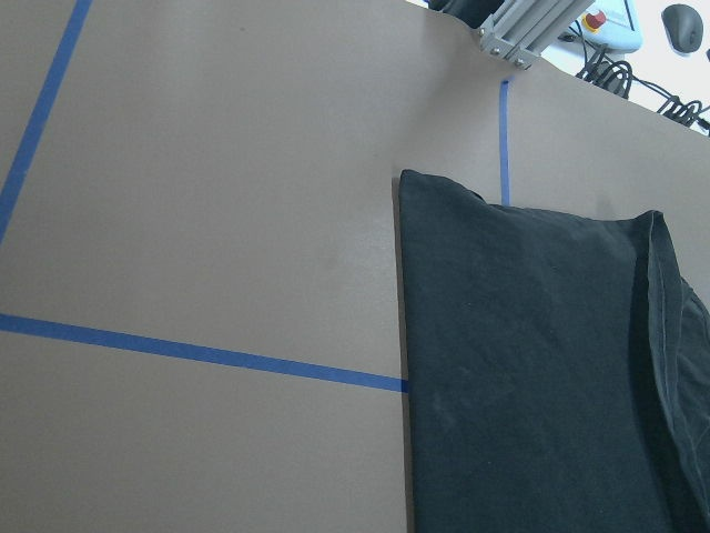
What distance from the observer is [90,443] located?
0.307m

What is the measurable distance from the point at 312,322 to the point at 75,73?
0.252 m

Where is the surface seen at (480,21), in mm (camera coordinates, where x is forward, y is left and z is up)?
(580, -141, 279)

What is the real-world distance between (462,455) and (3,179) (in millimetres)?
378

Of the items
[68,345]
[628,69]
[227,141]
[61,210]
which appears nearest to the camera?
[68,345]

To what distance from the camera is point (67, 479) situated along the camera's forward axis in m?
0.297

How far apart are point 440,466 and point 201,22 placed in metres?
0.410

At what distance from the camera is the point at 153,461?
0.317m

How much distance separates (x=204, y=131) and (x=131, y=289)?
13.9 cm

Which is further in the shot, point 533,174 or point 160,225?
point 533,174

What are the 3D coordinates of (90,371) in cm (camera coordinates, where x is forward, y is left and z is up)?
(31.9, 16.4, -6.3)

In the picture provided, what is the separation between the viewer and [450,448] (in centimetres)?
39.8

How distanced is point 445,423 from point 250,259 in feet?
0.646

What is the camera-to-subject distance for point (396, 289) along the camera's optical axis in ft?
1.399

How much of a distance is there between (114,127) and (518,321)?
36.8cm

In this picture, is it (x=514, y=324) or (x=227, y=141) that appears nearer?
(x=227, y=141)

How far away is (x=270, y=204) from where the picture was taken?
40.5 cm

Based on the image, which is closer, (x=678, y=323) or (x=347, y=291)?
(x=347, y=291)

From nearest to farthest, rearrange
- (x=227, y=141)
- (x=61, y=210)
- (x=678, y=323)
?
1. (x=61, y=210)
2. (x=227, y=141)
3. (x=678, y=323)

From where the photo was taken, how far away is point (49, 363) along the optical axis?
312 mm

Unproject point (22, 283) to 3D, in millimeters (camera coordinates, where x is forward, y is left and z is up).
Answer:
(320, 207, -9)

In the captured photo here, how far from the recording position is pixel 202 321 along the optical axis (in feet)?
1.168

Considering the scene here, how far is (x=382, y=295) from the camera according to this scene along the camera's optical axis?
41.9cm
